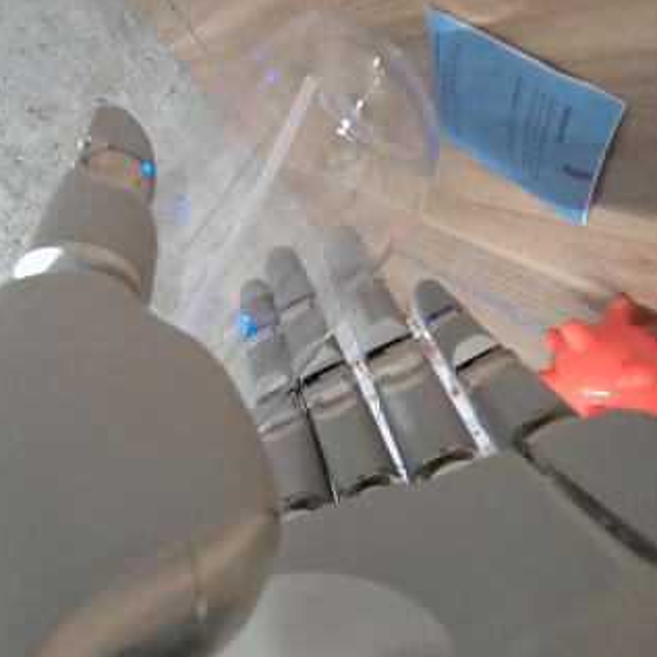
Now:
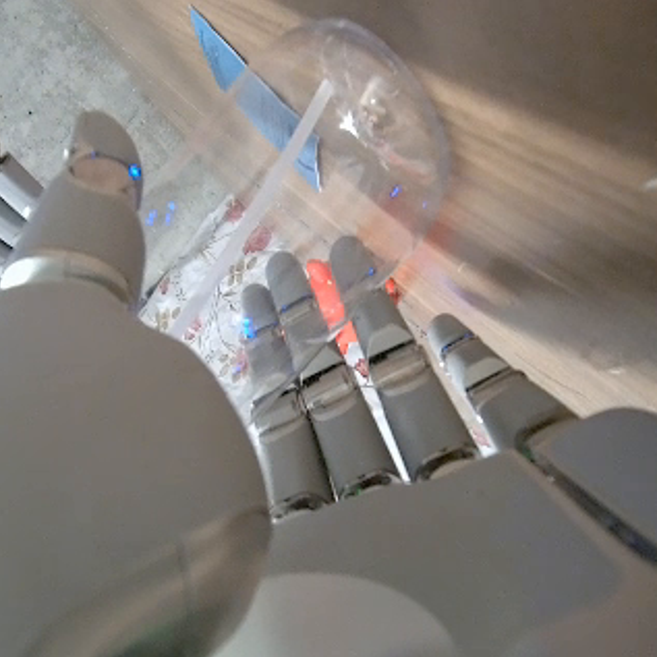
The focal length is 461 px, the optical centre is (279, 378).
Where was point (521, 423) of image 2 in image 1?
on the gripper
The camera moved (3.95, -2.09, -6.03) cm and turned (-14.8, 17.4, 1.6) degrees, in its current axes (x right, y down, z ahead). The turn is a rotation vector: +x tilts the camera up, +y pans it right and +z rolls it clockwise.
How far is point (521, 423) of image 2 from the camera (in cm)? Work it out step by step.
In image 1: it moves with the camera, so can't triangulate
Depth by eye ≈ 9.8 cm
